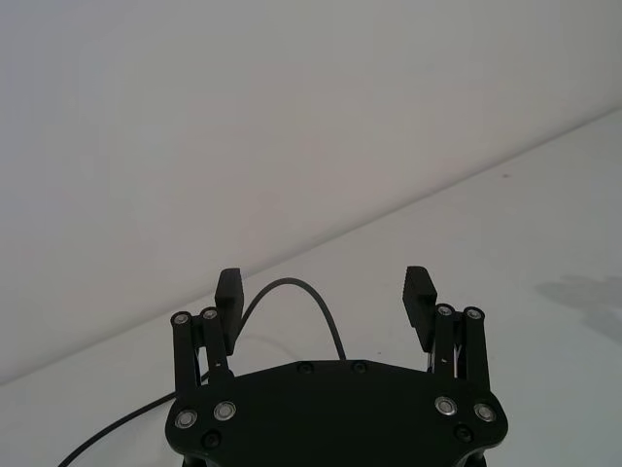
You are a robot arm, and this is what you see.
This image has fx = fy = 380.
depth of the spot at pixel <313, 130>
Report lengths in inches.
16.4 in.

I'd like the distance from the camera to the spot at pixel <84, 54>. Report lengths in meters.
0.298 m.

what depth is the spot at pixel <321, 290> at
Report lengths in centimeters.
40.8 cm.

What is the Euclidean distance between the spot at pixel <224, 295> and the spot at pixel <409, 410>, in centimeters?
8.7 cm.

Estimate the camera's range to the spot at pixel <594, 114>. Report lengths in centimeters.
65.7 cm.

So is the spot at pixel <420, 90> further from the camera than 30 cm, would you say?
Yes.

